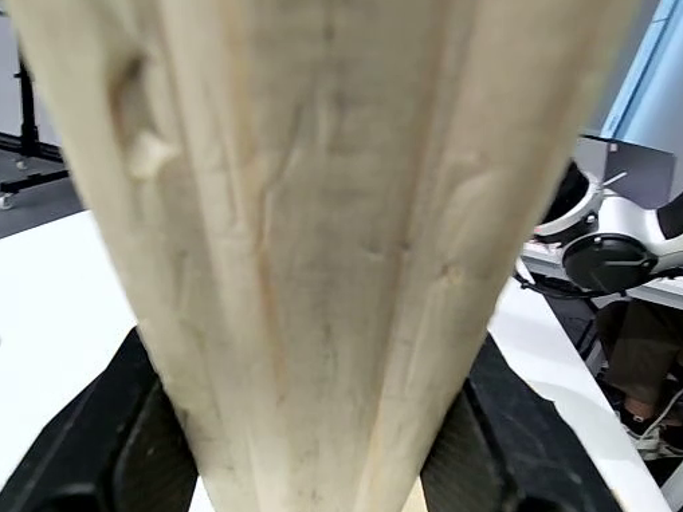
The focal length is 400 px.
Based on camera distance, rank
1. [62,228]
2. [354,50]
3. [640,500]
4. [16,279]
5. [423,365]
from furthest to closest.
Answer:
1. [62,228]
2. [16,279]
3. [640,500]
4. [423,365]
5. [354,50]

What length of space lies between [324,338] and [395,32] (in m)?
0.034

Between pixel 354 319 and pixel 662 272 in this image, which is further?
pixel 662 272

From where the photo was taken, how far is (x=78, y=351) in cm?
32.8

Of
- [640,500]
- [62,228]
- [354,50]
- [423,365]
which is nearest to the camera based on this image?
[354,50]

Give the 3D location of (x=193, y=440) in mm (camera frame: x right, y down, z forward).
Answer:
(-24, 30, 65)

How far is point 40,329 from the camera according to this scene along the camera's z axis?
34.1 cm

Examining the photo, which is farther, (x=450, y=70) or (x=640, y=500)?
(x=640, y=500)

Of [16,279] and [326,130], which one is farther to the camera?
[16,279]

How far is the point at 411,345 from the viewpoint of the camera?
54 mm

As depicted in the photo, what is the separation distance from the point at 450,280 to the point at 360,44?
2.7 centimetres

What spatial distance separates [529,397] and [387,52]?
2.10 inches

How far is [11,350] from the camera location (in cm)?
31.2

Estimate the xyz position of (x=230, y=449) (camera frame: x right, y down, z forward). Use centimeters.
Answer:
(-1.8, 3.1, 6.3)

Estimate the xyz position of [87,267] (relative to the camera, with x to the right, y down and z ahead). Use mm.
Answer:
(-286, 13, 445)

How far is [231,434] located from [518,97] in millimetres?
58

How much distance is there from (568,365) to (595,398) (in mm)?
60

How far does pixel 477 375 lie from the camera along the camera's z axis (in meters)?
0.065

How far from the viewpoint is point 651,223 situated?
391mm

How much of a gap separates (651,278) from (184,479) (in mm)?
457

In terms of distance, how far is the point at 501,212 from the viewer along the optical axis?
0.144 feet

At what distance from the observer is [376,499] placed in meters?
0.071

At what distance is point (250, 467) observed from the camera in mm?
65
